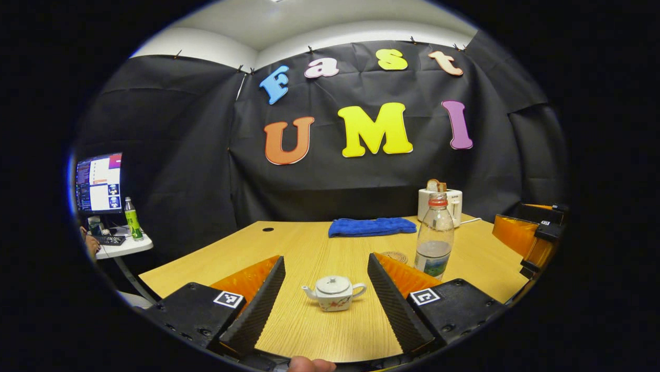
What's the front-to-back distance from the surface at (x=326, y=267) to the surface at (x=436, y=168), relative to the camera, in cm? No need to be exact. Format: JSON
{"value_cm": 30}

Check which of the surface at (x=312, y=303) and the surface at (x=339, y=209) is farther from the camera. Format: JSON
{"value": "surface at (x=339, y=209)"}

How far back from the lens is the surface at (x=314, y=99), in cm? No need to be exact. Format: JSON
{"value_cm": 84}

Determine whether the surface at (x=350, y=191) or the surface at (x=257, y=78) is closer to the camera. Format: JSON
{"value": "surface at (x=350, y=191)"}

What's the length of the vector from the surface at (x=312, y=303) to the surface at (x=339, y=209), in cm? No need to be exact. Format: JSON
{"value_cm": 57}

